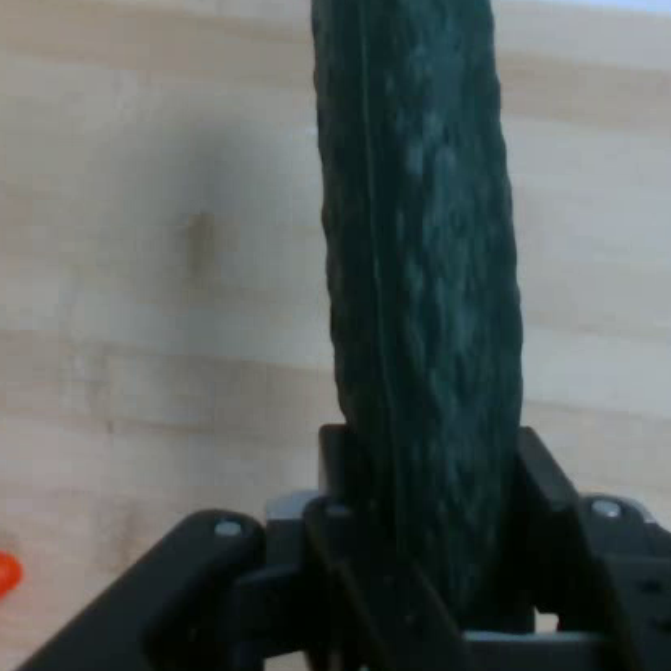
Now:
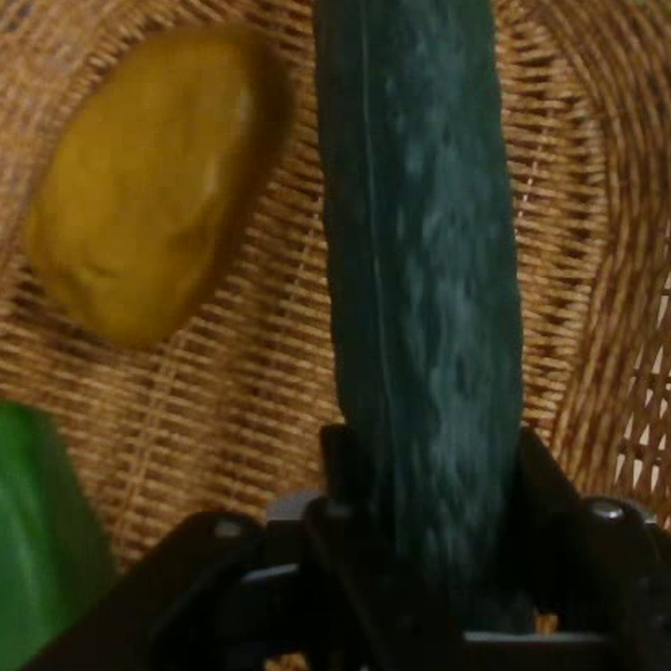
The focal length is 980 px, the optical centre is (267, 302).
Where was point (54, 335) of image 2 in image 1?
out of view
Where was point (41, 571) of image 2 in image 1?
out of view
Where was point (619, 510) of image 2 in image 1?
on the gripper
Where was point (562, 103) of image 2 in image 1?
out of view
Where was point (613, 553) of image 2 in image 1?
on the gripper
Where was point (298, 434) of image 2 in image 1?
out of view
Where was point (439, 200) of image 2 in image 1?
moved
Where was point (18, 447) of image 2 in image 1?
out of view
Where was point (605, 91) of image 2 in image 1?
out of view
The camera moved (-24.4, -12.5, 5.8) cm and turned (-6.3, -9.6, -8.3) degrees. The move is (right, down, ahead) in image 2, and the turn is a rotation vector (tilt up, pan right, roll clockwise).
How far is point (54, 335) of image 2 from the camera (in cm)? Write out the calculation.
Match in image 1: out of view, so can't triangulate
Depth ≈ 31.1 cm
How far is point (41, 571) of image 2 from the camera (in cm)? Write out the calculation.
Match in image 1: out of view, so can't triangulate
Depth ≈ 23.6 cm
